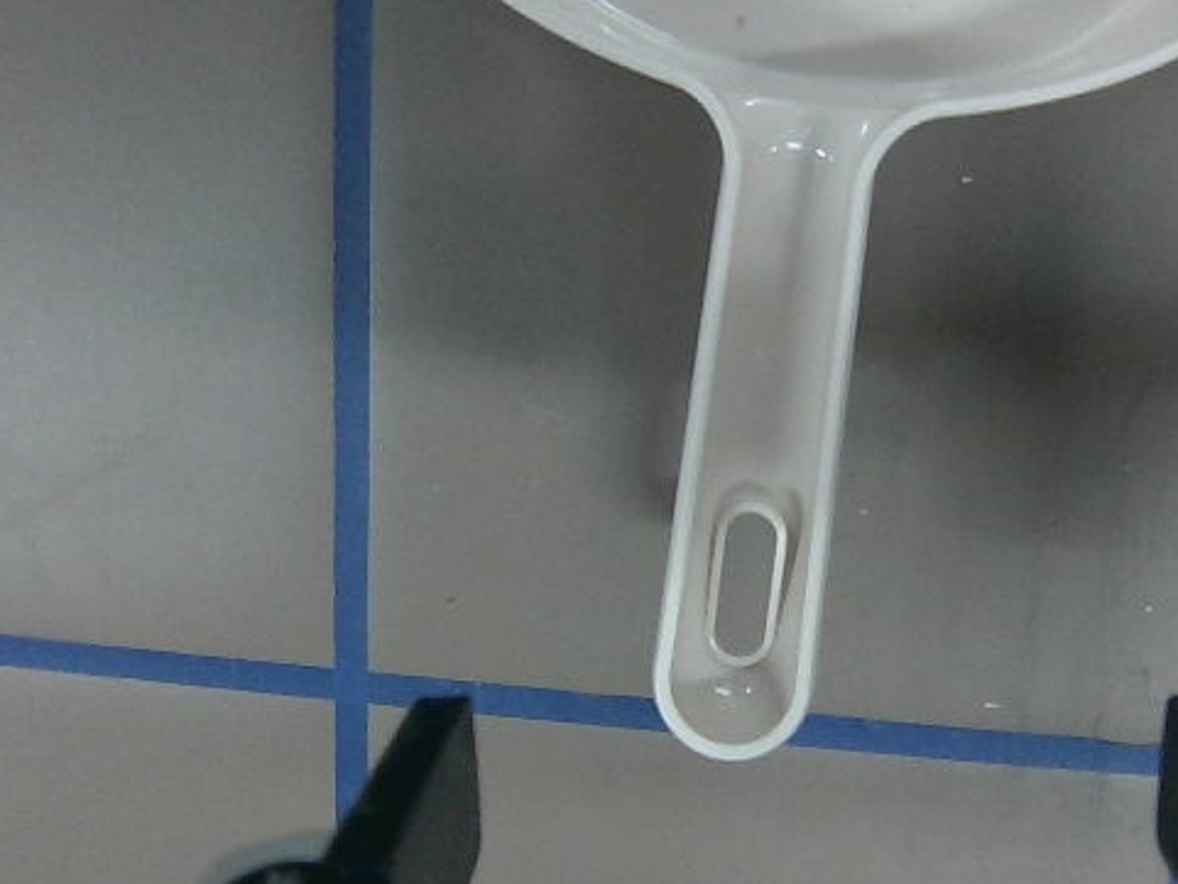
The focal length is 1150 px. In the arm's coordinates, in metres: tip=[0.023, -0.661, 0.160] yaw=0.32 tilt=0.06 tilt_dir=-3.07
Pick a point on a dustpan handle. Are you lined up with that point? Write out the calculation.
Dustpan handle: pixel (757, 486)
Spot straight below the gripper: (823, 563)
Offset right in the picture: about -0.014 m
Offset up in the picture: about 0.013 m
Picture right, in the arm's axes = (cos(yaw), sin(yaw)) = (cos(0.32), sin(0.32)) = (0.949, 0.315)
Picture up, in the arm's axes = (-sin(yaw), cos(yaw)) = (-0.315, 0.949)
Move = offset right * picture right + offset up * picture up = -0.014 * (0.949, 0.315) + 0.013 * (-0.315, 0.949) = (-0.017, 0.008) m
Goal = tip + move = (0.023, -0.661) + (-0.017, 0.008) = (0.006, -0.653) m
Distance to move = sqrt((-0.017)^2 + 0.008^2) = 0.019 m
Lined up (within 0.02 m)? 0.019 < 0.02, so yes
